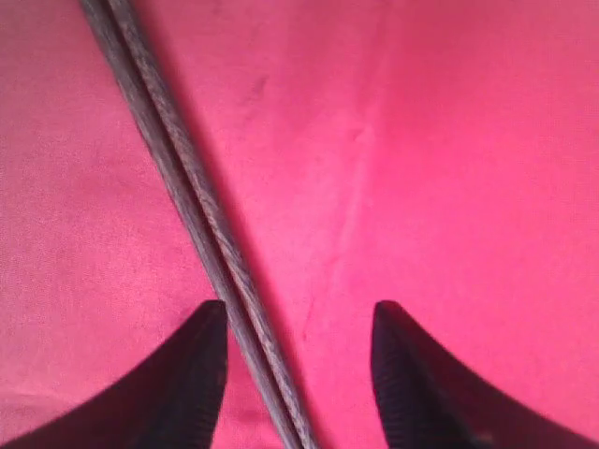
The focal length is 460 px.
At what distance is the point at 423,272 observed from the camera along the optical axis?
17.0 cm

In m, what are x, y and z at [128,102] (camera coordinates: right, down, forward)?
(-0.054, -0.033, 0.148)

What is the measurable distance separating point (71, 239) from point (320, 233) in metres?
0.082

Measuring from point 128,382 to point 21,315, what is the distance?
92 mm

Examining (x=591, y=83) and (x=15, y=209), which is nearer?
(x=15, y=209)

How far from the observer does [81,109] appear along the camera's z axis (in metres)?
0.146

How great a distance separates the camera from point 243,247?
15.9cm

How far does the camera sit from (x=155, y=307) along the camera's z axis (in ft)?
0.510

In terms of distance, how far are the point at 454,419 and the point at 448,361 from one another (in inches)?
0.78

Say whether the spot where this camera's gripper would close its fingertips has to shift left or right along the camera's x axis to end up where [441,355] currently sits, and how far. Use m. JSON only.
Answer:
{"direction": "right", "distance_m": 0.026}

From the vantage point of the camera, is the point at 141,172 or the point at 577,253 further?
the point at 577,253

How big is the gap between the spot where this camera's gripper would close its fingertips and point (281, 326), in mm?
45

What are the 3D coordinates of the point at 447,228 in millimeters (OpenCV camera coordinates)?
(55, 8, 170)

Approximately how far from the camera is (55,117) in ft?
0.477

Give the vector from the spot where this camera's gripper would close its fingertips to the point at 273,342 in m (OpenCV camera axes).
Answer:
(-0.010, 0.014, 0.043)

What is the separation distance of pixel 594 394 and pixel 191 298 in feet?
0.534

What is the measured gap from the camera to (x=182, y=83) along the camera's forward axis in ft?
0.496

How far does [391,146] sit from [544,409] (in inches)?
4.73

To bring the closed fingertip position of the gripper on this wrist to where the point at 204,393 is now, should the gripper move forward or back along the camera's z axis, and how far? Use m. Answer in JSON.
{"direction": "back", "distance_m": 0.024}

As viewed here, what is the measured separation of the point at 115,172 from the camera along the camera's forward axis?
150mm

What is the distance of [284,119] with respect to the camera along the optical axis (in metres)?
0.158

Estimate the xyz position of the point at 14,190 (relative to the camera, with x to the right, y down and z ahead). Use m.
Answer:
(-0.088, -0.005, 0.145)

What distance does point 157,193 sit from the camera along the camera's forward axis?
0.501 feet

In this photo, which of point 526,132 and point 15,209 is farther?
point 526,132

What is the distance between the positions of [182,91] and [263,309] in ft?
0.259
